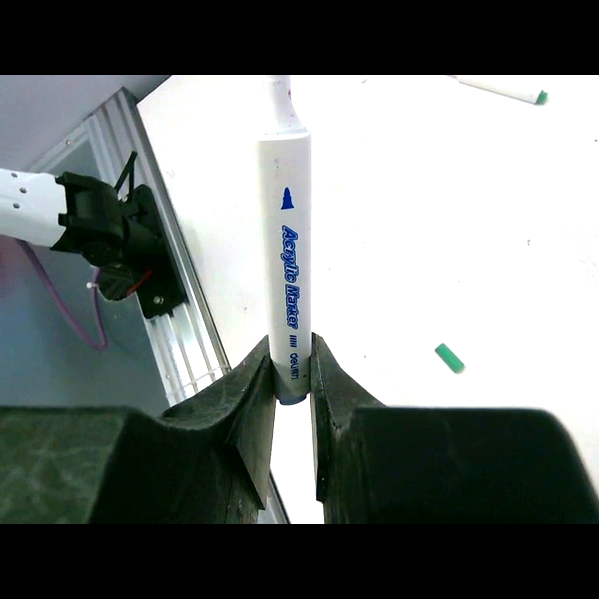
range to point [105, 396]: 52.3 centimeters.
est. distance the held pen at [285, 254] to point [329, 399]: 3.6 centimeters.
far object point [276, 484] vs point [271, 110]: Point [276, 484].
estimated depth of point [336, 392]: 8.9 centimeters.
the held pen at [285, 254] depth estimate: 9.0 centimeters.
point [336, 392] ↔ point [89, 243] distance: 41.1 centimeters.
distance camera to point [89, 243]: 40.6 centimeters.
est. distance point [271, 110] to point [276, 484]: 42.9 centimeters.
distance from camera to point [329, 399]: 8.4 centimeters.
